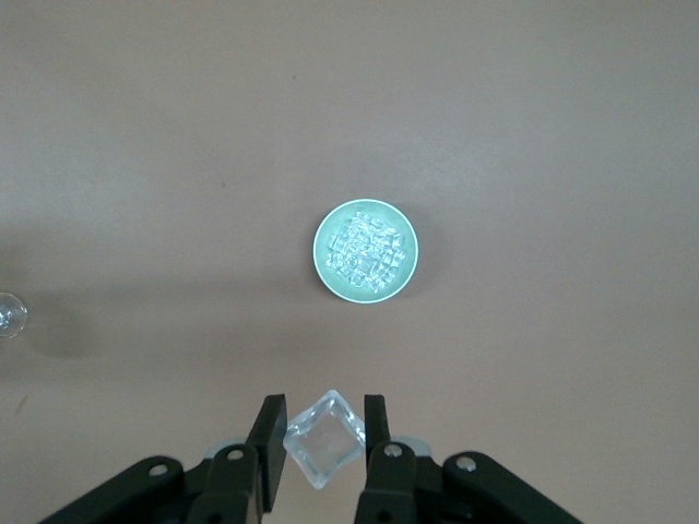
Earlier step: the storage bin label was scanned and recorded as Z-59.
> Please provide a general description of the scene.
A round, pale green bowl filled with small, clear cubes rests on a plain greyish surface. The black jaws of a gripper extend from the bottom edge, with a larger transparent block between their tips. Part of a clear, rounded object is visible at the left edge.
> What's the z-distance of the green bowl at (321, 262) from the camera in inches? Format: JSON
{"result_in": 22.4}
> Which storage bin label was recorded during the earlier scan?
Z-59
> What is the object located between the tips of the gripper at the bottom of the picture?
It is a clear, transparent block resembling a large ice cube.
